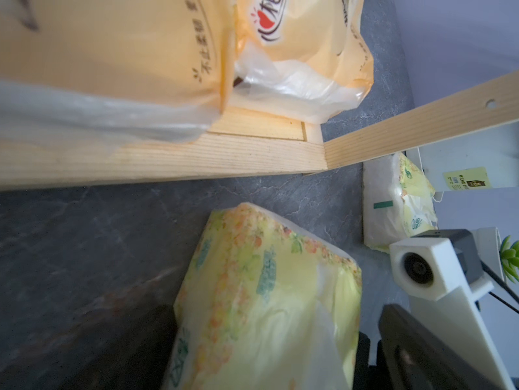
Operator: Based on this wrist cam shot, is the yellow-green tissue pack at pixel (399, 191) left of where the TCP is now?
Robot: No.
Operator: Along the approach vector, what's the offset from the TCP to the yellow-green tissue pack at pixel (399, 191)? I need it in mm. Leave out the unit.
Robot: 130
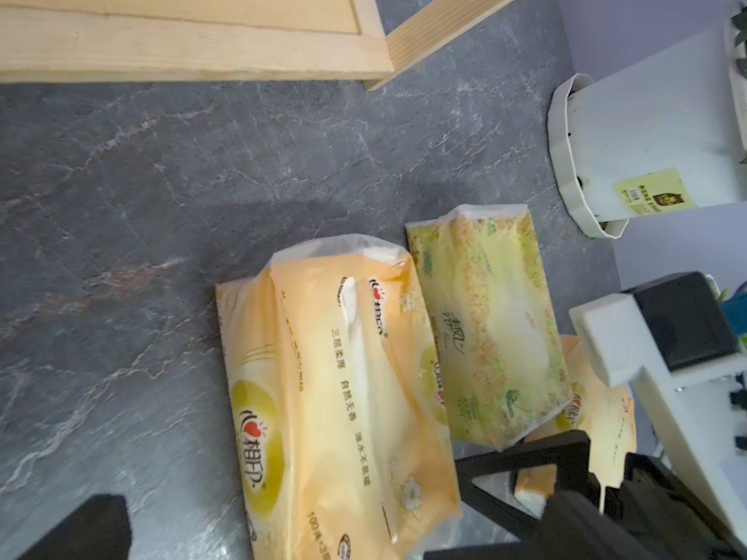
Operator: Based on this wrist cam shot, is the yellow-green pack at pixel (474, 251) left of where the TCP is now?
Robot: No.
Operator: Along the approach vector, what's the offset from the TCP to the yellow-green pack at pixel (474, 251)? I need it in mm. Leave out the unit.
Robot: 159
